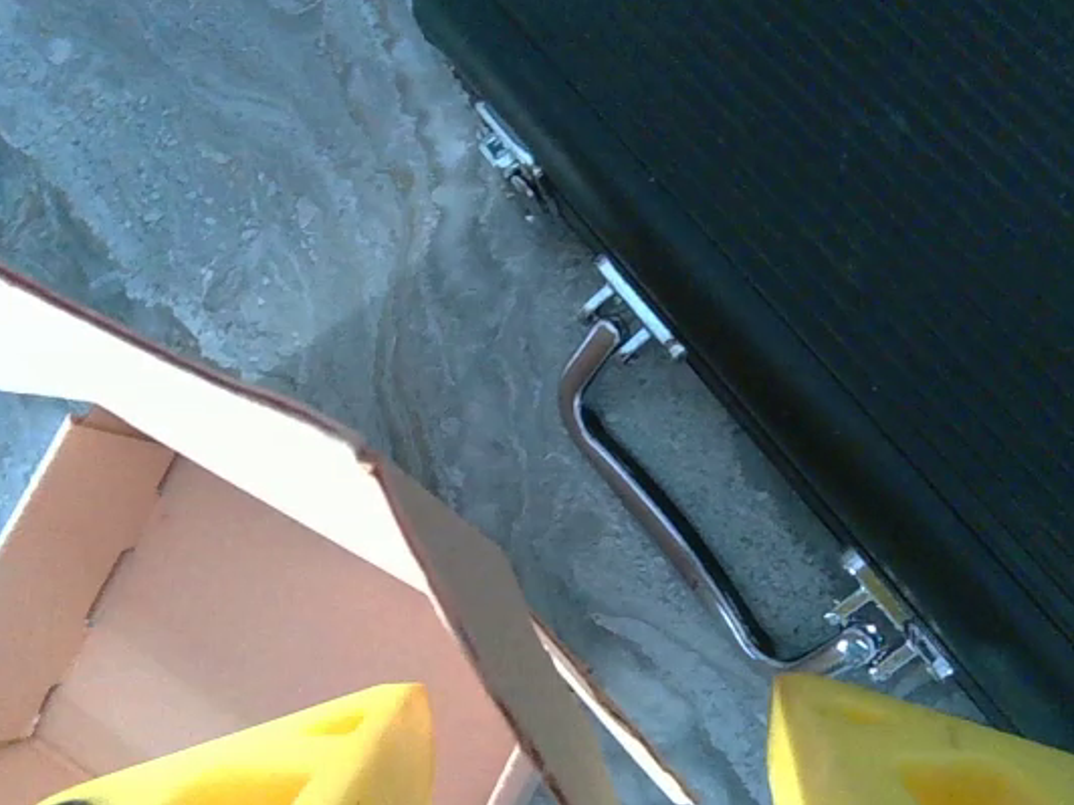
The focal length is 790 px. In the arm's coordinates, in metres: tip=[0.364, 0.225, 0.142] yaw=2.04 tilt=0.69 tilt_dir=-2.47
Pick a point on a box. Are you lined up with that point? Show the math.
Box: at (210, 567)
Going straight down, the gripper lands at: (675, 652)
Error right in the image ≈ -0.138 m
Error up in the image ≈ 0.026 m
Image right, in the arm's axes = (cos(yaw), sin(yaw)) = (cos(2.04), sin(2.04)) = (-0.452, 0.892)
Image up, in the arm's axes = (-sin(yaw), cos(yaw)) = (-0.892, -0.452)
Move = error right × image right + error up × image up = -0.138 × (-0.452, 0.892) + 0.026 × (-0.892, -0.452) = (0.039, -0.135) m
Target = tip + move = (0.364, 0.225) + (0.039, -0.135) = (0.403, 0.090) m
Distance to move = √(0.039² + (-0.135)²) = 0.141 m
Lined up (within 0.02 m)? 0.141 ≥ 0.02, so no
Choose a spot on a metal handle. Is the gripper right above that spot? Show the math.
Metal handle: at (852, 648)
Going straight down, the gripper lands at: (675, 652)
Error right in the image ≈ 0.042 m
Error up in the image ≈ 0.002 m
Image right, in the arm's axes = (cos(yaw), sin(yaw)) = (cos(2.04), sin(2.04)) = (-0.452, 0.892)
Image up, in the arm's axes = (-sin(yaw), cos(yaw)) = (-0.892, -0.452)
Move = error right × image right + error up × image up = 0.042 × (-0.452, 0.892) + 0.002 × (-0.892, -0.452) = (-0.021, 0.037) m
Target = tip + move = (0.364, 0.225) + (-0.021, 0.037) = (0.343, 0.262) m
Distance to move = √((-0.021)² + 0.037²) = 0.043 m
Lined up (within 0.02 m)? 0.043 ≥ 0.02, so no
